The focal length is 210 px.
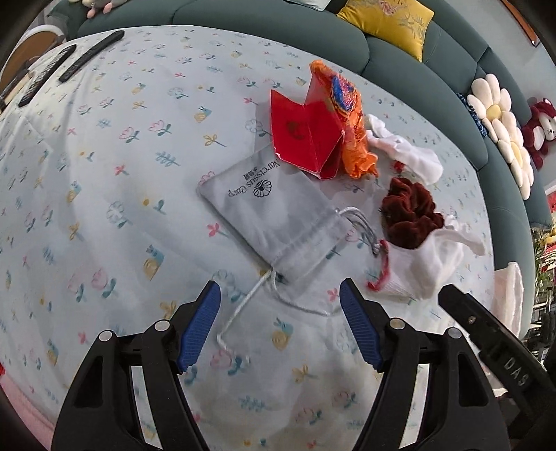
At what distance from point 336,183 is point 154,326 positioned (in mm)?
172

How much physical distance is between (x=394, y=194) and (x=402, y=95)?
0.620 m

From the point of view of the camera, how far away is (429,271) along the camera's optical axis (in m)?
0.140

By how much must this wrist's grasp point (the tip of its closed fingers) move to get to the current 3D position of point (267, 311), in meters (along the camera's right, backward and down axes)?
(-0.007, -0.003, 0.022)

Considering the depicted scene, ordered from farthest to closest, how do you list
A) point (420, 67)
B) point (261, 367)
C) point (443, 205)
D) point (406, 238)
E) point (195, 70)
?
point (420, 67)
point (443, 205)
point (195, 70)
point (406, 238)
point (261, 367)

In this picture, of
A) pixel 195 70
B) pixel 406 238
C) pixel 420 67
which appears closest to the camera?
pixel 406 238

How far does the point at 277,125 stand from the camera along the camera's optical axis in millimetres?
169

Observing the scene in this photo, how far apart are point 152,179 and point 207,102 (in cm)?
9.6

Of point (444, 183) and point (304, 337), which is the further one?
point (444, 183)

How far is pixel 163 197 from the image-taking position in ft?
0.455

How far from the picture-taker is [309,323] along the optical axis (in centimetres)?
13.8

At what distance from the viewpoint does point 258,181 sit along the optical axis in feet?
0.526

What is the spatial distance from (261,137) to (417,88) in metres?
0.720

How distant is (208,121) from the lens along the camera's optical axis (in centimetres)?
17.0

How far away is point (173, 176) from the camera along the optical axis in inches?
5.74

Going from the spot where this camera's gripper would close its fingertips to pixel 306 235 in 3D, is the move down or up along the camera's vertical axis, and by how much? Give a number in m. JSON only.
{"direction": "up", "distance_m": 0.027}

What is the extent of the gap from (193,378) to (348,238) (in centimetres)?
15.7

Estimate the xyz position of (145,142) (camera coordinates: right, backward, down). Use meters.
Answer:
(-0.114, -0.148, -0.071)

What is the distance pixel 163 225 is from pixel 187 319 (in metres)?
0.079

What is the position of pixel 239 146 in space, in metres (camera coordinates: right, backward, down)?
(-0.033, -0.169, -0.066)

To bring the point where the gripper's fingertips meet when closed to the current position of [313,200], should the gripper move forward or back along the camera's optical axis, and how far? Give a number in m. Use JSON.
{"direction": "forward", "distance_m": 0.036}

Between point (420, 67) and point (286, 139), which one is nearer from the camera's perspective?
point (286, 139)

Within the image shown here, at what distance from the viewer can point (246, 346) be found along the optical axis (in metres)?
0.122

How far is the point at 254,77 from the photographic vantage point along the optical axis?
0.206m

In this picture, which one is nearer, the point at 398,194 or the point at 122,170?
the point at 122,170

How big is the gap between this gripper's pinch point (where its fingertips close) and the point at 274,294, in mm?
14

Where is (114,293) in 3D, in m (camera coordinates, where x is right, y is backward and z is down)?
(-0.112, -0.108, 0.046)
